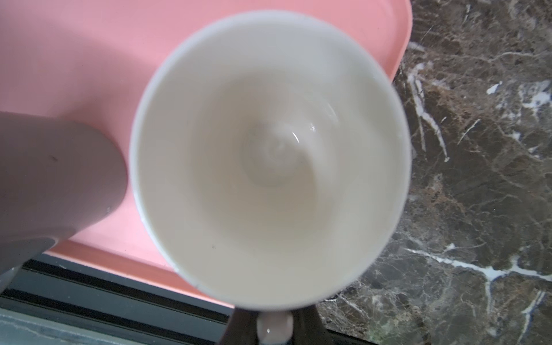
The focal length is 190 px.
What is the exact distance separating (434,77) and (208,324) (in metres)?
0.290

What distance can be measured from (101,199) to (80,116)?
65 mm

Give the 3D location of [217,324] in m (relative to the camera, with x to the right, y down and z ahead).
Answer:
(-0.056, 0.135, 0.182)

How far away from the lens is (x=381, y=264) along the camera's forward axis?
188 millimetres

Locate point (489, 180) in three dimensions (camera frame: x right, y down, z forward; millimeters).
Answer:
(203, 8, 183)

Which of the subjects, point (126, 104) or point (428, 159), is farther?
point (428, 159)

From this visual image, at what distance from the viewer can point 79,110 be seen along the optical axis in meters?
0.145

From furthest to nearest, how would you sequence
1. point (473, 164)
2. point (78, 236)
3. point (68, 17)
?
point (473, 164) > point (78, 236) > point (68, 17)

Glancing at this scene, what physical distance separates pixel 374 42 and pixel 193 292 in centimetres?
24.3

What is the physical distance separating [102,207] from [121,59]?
0.101 meters

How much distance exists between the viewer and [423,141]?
0.566 feet

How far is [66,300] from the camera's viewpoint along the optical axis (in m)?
0.167

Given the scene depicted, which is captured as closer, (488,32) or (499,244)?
(488,32)

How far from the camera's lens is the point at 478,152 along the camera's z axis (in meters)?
0.178

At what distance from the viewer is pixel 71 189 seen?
0.107 m

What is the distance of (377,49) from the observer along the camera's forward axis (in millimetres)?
154

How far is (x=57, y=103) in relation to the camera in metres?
0.143
